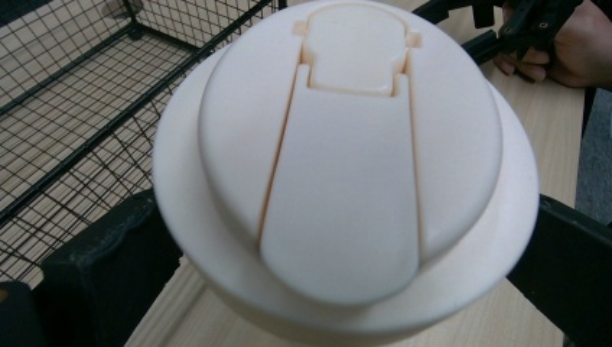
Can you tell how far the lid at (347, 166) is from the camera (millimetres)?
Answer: Looks like 56 mm.
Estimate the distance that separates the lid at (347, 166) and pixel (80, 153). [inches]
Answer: They're about 5.6 in apart.
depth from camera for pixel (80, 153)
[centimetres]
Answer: The depth is 14.4 cm.
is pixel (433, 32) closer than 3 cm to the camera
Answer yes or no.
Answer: no
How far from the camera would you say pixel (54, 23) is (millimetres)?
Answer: Pixel (54, 23) sits about 359 mm away.
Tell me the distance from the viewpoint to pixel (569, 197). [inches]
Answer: Roughly 10.0 in from the viewpoint.
